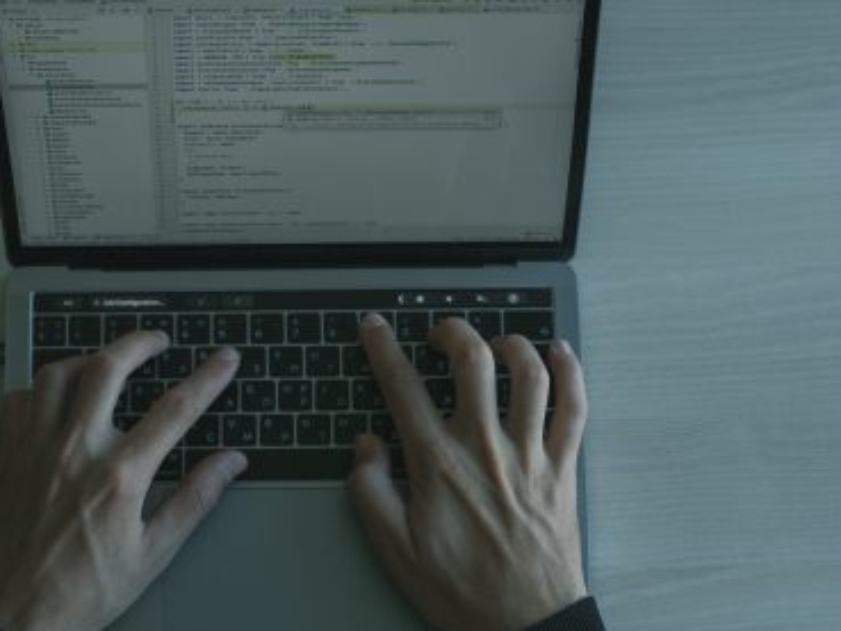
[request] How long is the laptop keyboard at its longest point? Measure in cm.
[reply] 27
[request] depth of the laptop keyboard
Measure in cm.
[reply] 100
